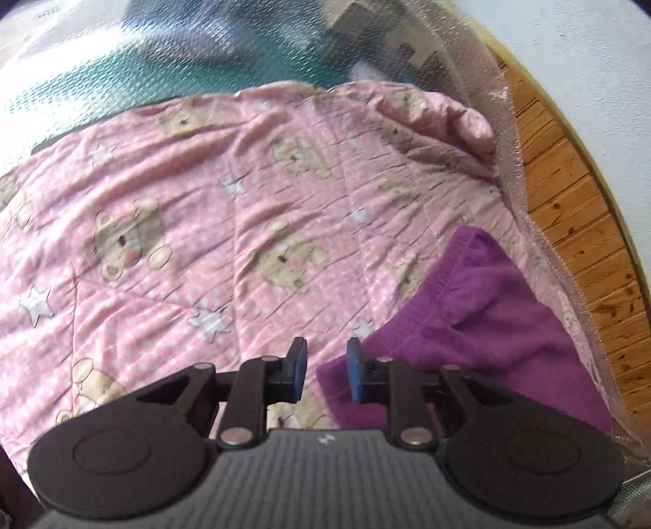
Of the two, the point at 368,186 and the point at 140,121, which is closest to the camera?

Pretty sure it's the point at 140,121.

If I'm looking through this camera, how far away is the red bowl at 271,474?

I don't see the red bowl anywhere in the frame.

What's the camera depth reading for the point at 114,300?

Around 6.2 inches.

